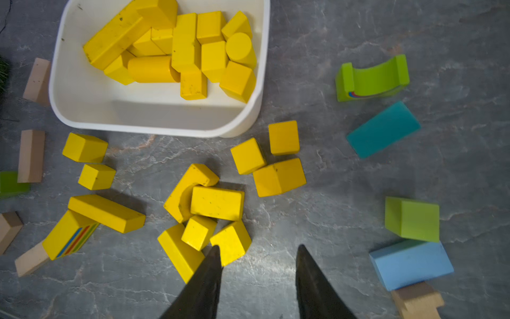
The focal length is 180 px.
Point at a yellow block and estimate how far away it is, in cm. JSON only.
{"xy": [109, 213], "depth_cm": 21.5}
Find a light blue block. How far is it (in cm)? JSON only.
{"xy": [411, 261], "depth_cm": 16.8}
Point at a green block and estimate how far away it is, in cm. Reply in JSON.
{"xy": [411, 217], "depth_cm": 15.9}
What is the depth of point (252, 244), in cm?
21.0
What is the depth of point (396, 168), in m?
0.191
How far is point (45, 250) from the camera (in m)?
0.228
